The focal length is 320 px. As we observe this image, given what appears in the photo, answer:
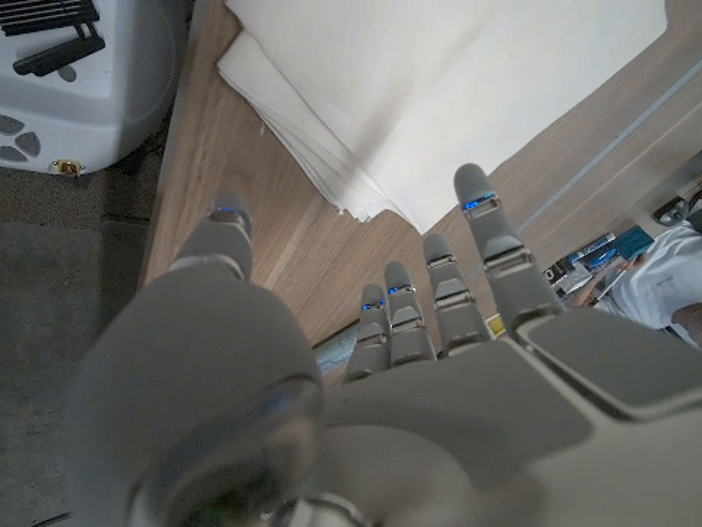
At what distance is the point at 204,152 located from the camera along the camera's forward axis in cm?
19.6

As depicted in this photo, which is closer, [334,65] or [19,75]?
[334,65]

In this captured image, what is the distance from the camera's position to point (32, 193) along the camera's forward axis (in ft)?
3.14

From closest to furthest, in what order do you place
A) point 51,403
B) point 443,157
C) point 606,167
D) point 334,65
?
point 334,65, point 443,157, point 606,167, point 51,403

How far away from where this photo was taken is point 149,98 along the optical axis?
2.075 feet

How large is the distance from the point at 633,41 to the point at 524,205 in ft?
0.60

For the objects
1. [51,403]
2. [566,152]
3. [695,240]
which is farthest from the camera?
[695,240]

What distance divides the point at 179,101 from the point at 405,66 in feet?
0.45

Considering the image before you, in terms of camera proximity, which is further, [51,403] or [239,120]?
[51,403]

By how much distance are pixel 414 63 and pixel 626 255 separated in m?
1.02

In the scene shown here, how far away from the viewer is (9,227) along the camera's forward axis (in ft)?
3.14

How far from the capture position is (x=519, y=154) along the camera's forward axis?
35.1cm

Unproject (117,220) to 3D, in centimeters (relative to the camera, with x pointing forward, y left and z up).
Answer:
(114.3, 87.5, 14.9)

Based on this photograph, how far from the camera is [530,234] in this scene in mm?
530

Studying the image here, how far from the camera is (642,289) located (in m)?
1.48

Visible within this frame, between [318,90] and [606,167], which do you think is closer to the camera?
[318,90]

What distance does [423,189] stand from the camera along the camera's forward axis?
306mm

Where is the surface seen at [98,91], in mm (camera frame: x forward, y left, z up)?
(612, 501, 312)

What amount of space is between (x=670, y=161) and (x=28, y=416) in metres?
1.39

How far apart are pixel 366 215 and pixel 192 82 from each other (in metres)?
0.17

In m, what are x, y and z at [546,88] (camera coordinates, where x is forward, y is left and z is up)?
(0.280, -0.153, 0.127)

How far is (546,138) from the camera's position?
35.0 centimetres

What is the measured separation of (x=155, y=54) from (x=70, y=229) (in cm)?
83.7
